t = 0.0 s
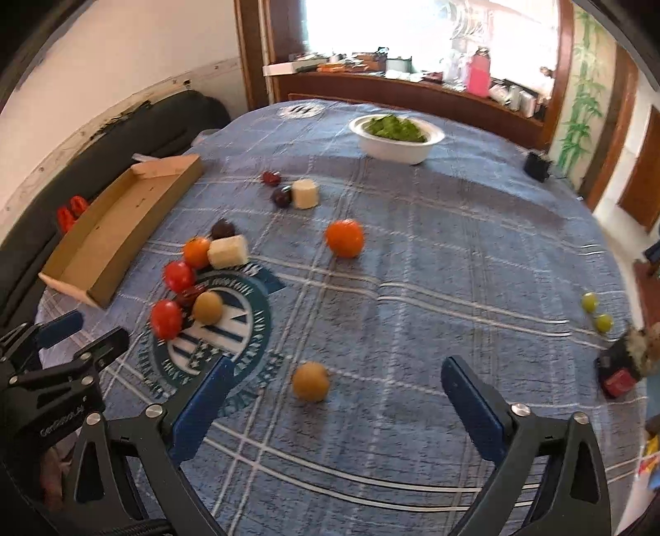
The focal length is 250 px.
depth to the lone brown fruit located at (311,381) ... 154 mm
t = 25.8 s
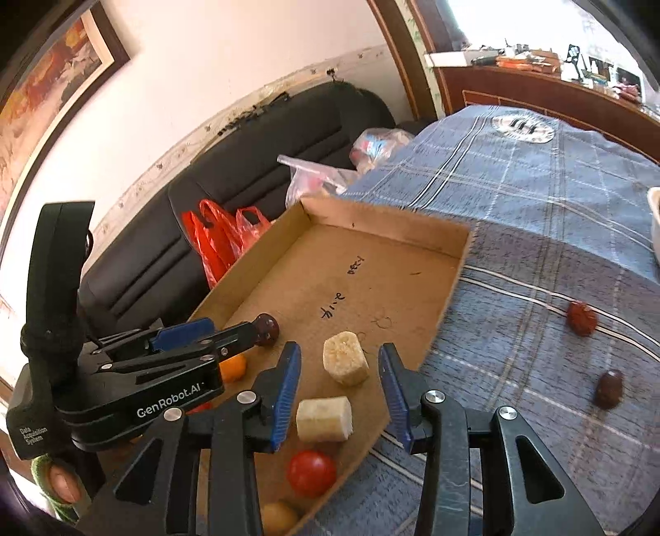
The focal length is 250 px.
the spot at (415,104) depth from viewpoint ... 1019 mm
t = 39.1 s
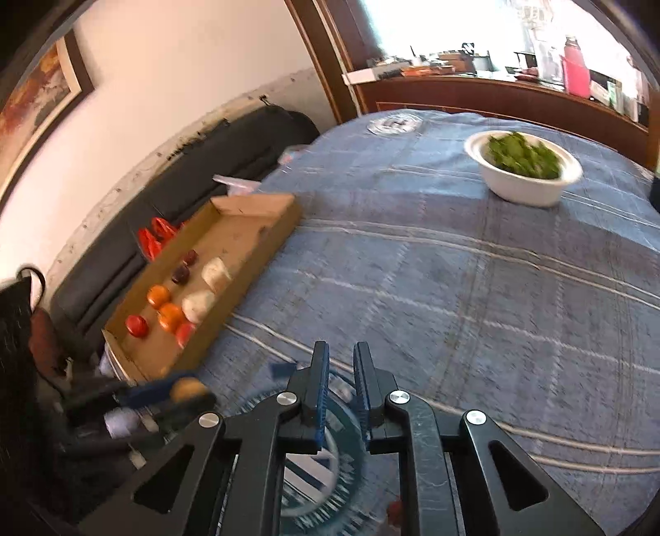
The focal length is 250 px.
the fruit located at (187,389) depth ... 133 mm
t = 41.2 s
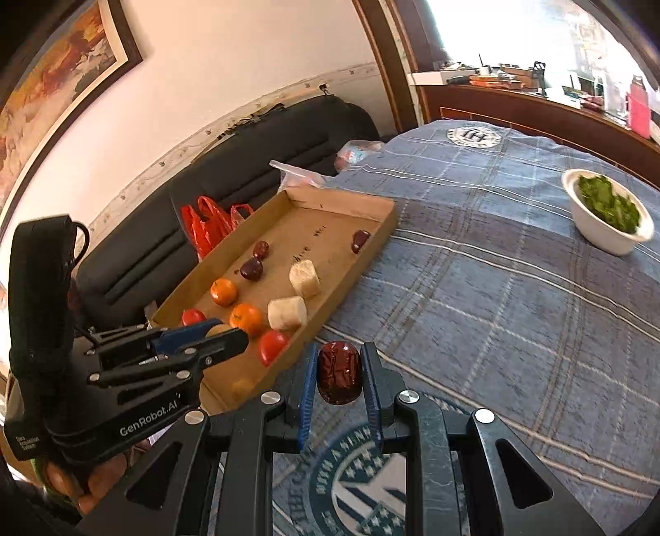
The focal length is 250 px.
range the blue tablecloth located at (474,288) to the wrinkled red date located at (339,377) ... 175 mm
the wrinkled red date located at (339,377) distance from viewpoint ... 107 mm
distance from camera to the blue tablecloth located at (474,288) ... 218 mm
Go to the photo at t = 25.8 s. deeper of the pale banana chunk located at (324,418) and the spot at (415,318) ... The spot at (415,318)
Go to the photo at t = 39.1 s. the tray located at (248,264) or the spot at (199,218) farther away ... The spot at (199,218)
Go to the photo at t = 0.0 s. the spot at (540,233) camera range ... 268 mm
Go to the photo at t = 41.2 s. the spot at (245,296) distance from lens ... 302 mm
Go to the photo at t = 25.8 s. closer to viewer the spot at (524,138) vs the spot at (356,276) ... The spot at (356,276)
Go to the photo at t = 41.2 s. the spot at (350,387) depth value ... 106 mm
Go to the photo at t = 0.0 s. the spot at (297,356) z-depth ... 184 mm
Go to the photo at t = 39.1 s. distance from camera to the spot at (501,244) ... 204 mm
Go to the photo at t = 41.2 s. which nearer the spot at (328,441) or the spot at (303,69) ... The spot at (328,441)
